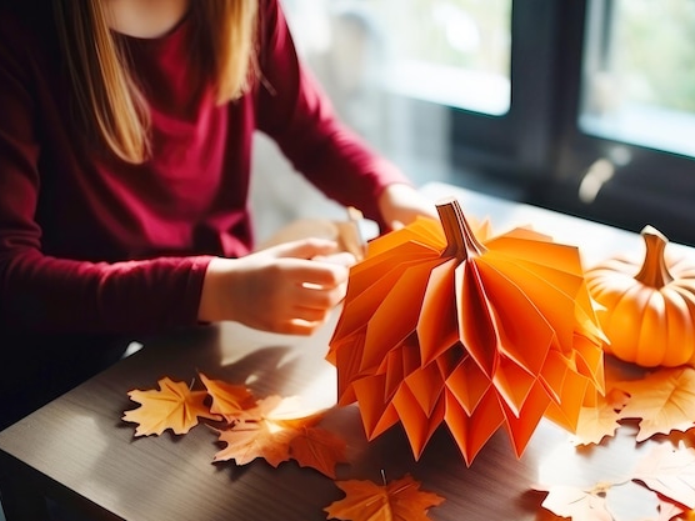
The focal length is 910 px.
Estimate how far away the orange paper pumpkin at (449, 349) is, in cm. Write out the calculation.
Endpoints: (328, 344), (604, 342)
True size ≈ 19.5 cm
Apparent size = √((604 - 328)² + (344 - 342)²) = 276 px
Distance from the camera = focal length · true size / apparent size = 910 · 19.5 / 276 = 64.3 cm
